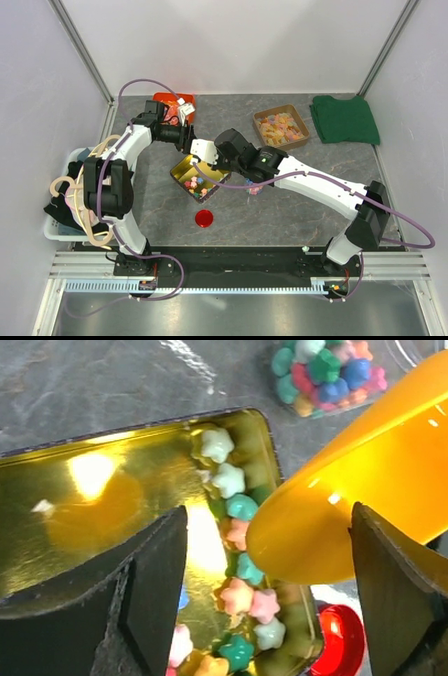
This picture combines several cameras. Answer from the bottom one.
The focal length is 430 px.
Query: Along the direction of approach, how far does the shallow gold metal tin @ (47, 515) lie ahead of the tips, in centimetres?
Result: Around 4.8 cm.
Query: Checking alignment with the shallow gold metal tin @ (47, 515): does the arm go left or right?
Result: Left.
